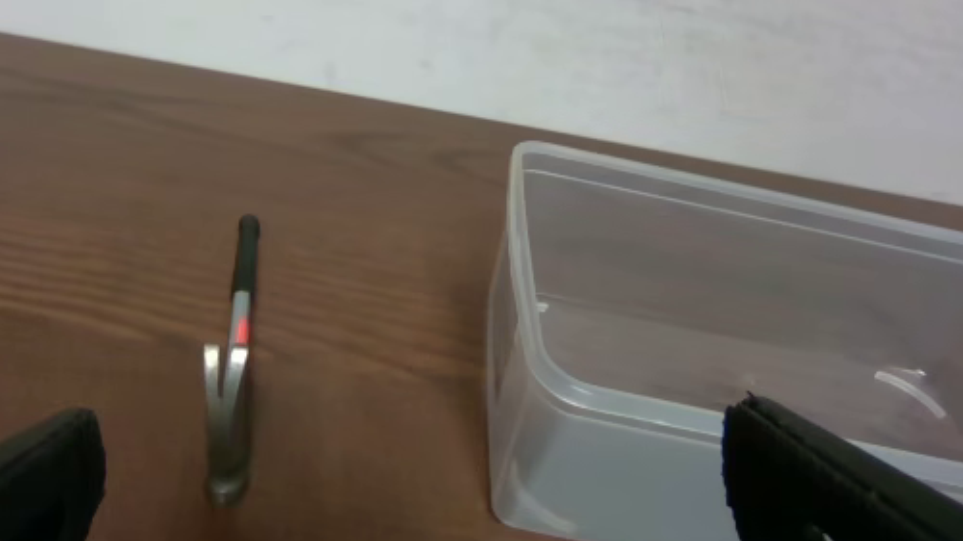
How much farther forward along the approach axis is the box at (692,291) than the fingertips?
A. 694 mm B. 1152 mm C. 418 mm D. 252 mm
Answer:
D
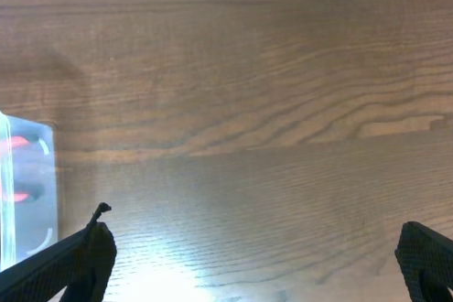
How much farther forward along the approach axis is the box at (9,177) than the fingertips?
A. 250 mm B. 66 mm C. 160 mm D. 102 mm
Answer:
C
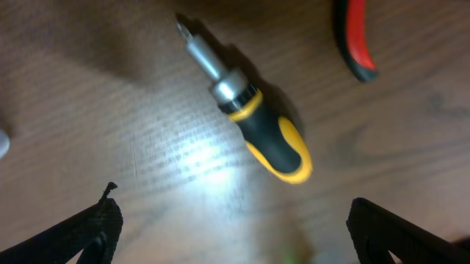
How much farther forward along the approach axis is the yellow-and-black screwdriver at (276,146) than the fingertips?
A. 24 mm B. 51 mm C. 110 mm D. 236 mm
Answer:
B
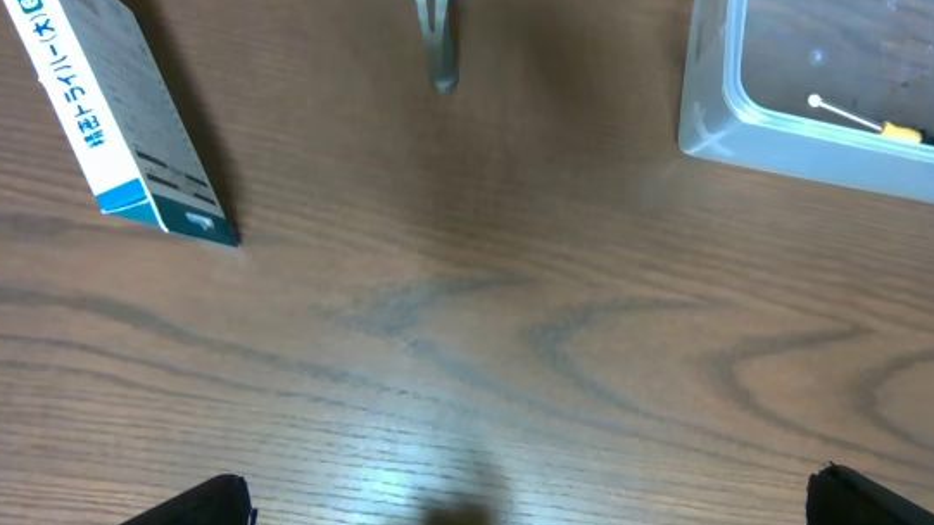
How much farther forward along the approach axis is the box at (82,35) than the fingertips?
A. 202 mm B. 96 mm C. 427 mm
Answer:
A
